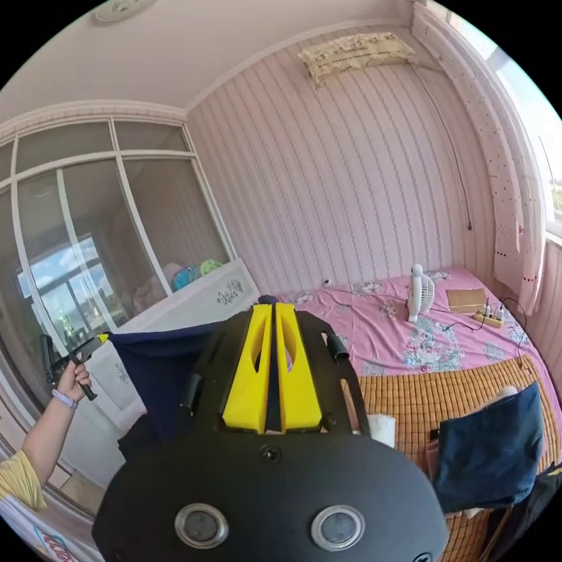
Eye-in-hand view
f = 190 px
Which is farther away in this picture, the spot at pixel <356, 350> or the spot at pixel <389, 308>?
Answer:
The spot at pixel <389, 308>
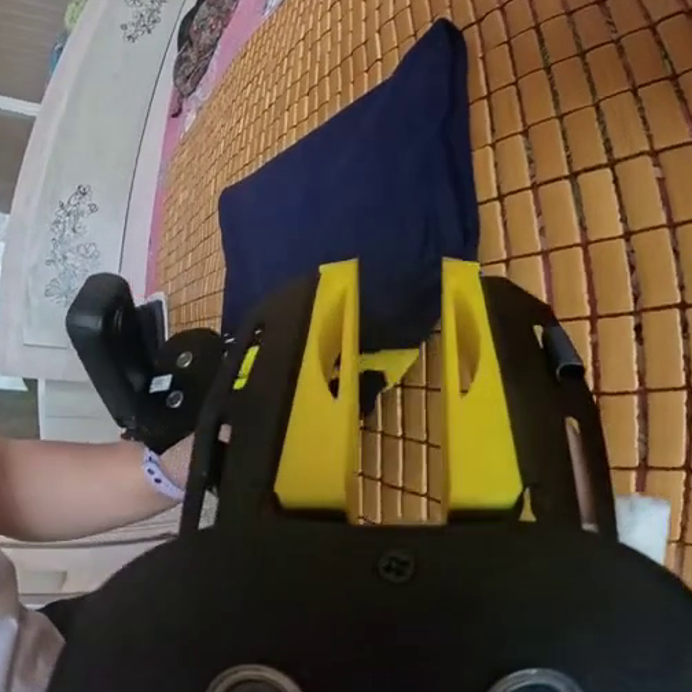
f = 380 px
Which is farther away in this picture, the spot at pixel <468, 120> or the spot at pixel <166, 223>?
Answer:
The spot at pixel <166, 223>
